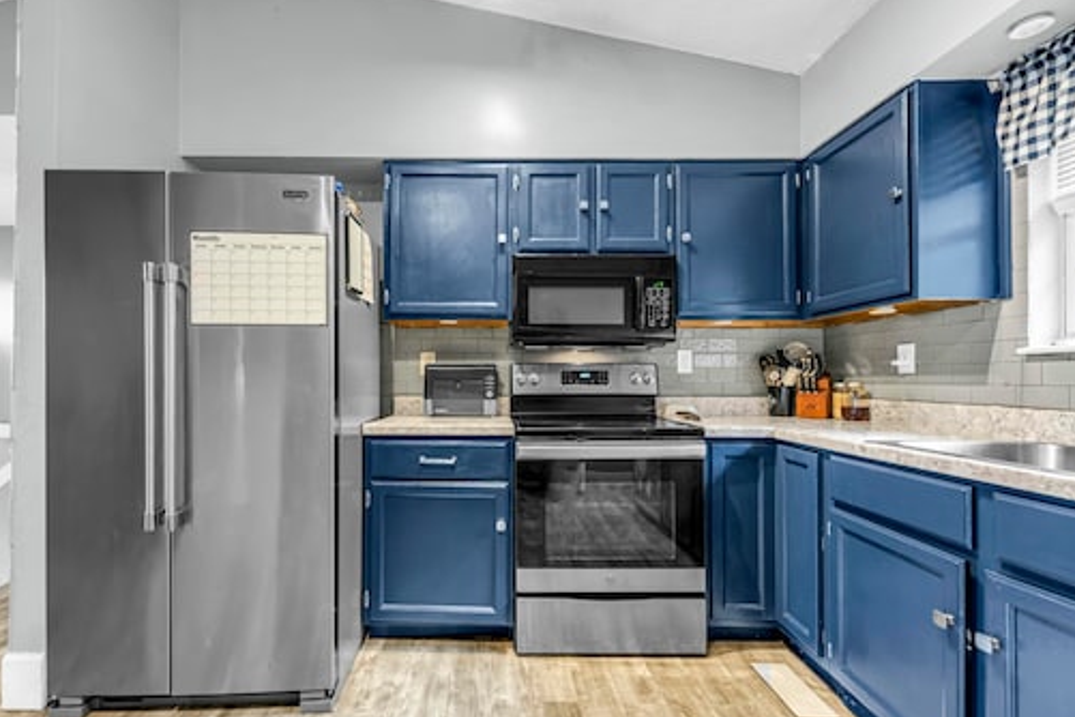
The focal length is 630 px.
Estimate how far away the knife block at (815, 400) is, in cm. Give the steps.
Opposite edges: (820, 377), (820, 419)
True size ≈ 20.0 cm
Size in the image = 419 − 377 = 42 px
Distance from the camera = focal length × true size ÷ size in the image = 630 × 20.0 ÷ 42 = 300.0 cm
